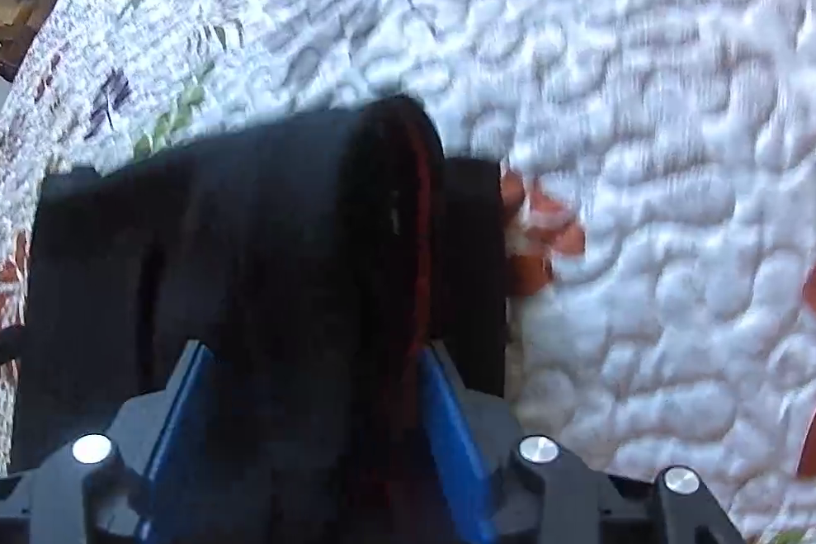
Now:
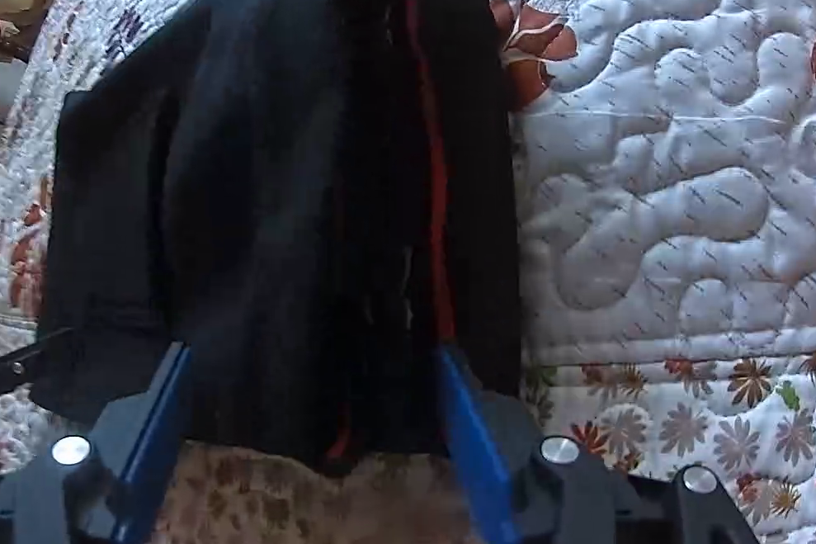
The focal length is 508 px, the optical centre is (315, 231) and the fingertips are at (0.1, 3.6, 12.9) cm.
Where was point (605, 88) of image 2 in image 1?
[606, 296]
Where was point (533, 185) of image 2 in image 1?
[524, 375]
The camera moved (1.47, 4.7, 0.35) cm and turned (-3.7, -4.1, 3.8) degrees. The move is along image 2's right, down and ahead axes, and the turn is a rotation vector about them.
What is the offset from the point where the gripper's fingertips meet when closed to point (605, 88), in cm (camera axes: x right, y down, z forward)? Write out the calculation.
Same point in image 1: (606, 296)
Lens distortion: too large to triangulate
Estimated depth ~ 12.7 cm
Right of the camera ~ 8.5 cm
Down from the camera ~ -4.2 cm
Offset = (right, down, depth) - fingertips = (8.5, -4.2, 12.7) - (0.1, 3.6, 12.9) = (8.4, -7.8, -0.2) cm
Would closing now pinch that exact spot? no
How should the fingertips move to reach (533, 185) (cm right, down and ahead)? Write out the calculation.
Same point in image 1: (524, 375)
Lens distortion: too large to triangulate
Estimated depth ~ 14.2 cm
Right of the camera ~ 6.5 cm
Down from the camera ~ -1.4 cm
Offset = (right, down, depth) - fingertips = (6.5, -1.4, 14.2) - (0.1, 3.6, 12.9) = (6.4, -5.0, 1.3) cm
Would closing now pinch that exact spot? no
